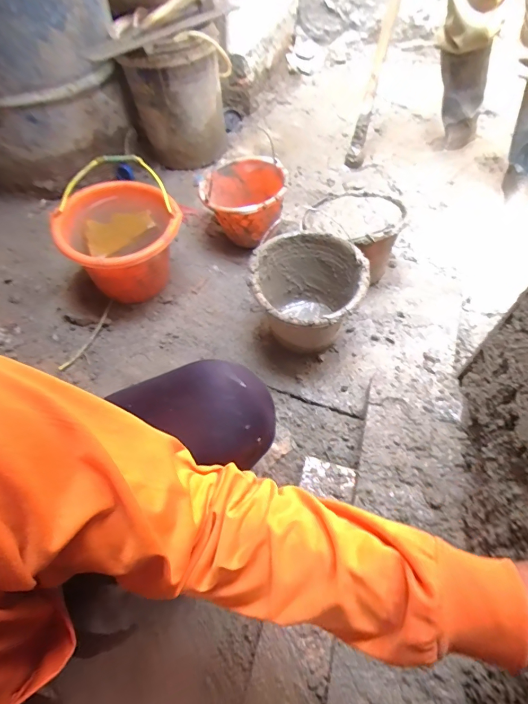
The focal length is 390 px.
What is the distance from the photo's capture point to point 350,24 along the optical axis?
1.779 m

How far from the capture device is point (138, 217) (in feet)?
3.074

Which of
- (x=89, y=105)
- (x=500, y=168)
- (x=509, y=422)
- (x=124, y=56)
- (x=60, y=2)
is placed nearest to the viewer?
(x=509, y=422)

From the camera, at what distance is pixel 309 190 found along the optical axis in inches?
51.44

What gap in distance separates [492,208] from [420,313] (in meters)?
0.475

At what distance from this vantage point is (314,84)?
1.670 metres

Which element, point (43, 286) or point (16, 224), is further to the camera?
point (16, 224)

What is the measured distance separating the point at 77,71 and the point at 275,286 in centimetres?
78.4

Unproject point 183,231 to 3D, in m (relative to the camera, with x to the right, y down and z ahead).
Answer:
(-0.238, -0.358, 1.148)

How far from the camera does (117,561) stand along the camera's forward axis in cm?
23.2

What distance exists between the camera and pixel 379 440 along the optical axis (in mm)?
693

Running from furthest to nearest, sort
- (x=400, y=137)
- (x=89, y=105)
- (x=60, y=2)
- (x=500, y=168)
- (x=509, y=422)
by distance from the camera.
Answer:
(x=400, y=137) > (x=500, y=168) > (x=89, y=105) > (x=60, y=2) > (x=509, y=422)

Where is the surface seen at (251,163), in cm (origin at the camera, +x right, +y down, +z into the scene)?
(-3.4, -51.5, 105.9)

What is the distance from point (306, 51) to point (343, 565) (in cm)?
226.9

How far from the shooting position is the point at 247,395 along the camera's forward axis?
1.070 ft

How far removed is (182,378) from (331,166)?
1.268 metres

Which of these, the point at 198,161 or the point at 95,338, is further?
the point at 198,161

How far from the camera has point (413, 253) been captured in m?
1.061

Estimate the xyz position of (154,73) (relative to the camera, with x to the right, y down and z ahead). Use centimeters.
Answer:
(-30.0, -76.3, 106.3)

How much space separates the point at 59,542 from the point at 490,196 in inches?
52.86

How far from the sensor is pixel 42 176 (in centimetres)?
115.7

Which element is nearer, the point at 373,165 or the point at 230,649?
the point at 230,649

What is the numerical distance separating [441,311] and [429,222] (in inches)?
13.73
